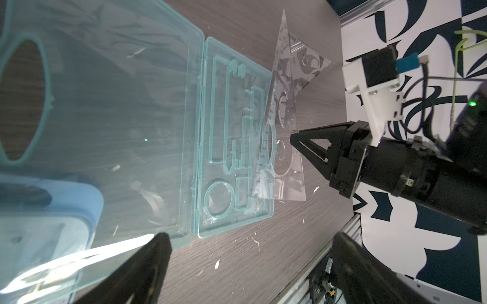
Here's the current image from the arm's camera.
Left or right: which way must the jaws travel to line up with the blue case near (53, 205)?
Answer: left
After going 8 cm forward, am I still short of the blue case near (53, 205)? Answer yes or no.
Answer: no
